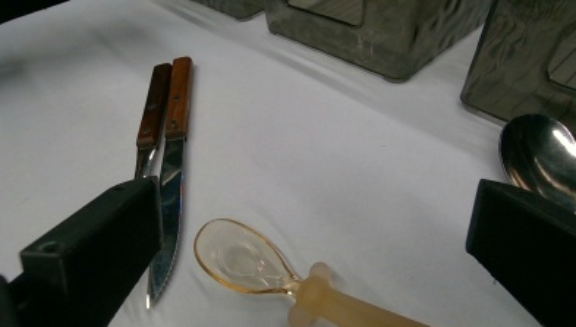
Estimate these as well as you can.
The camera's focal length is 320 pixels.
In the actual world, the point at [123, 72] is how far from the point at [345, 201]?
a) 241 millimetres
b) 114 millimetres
a
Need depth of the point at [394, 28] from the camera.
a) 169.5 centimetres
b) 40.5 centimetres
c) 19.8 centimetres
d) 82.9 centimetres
c
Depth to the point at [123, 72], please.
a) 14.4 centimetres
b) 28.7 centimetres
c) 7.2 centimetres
b
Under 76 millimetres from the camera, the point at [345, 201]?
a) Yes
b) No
b
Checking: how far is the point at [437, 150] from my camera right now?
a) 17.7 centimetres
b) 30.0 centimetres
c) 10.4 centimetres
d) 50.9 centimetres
a
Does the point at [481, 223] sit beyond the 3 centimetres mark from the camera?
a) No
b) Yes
b
